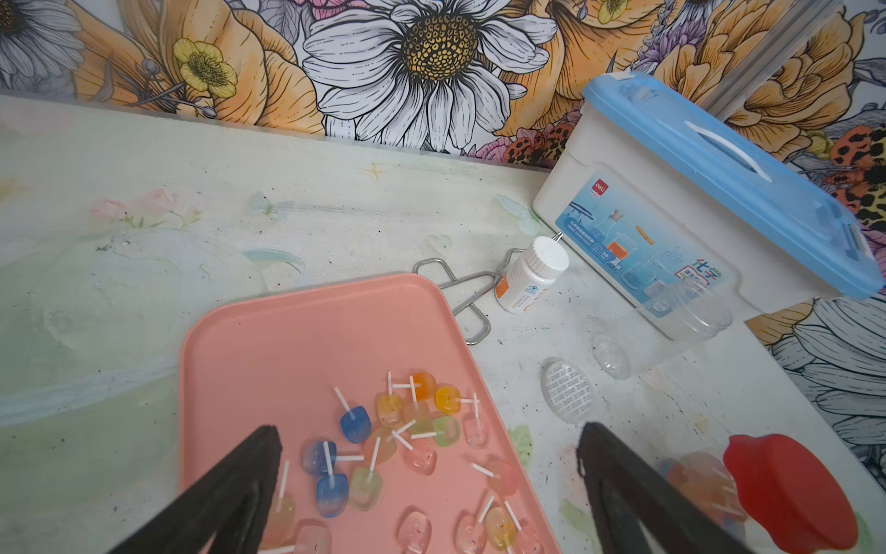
What translation, in cm, carries the fingertip point onto the red lid? Express it along the camera axes: x forward, y left, z up.

[11.8, -24.6, -9.5]

Tell me where the small white bottle is, measured from the fingertips: x, y, z in cm, camera axes x forward, y left, z up.

[21.4, -10.9, 5.6]

